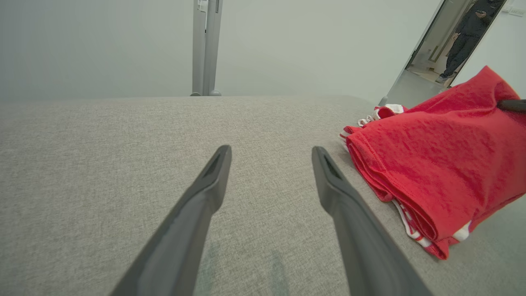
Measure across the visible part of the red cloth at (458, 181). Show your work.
Real size ≈ 16.4 cm
Endpoints: (424, 102), (477, 225)
Size in the image = √((477 - 424)² + (225 - 102)²) = 134 px
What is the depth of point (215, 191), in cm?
7.8
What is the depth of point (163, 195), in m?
0.166
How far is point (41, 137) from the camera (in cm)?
18.8
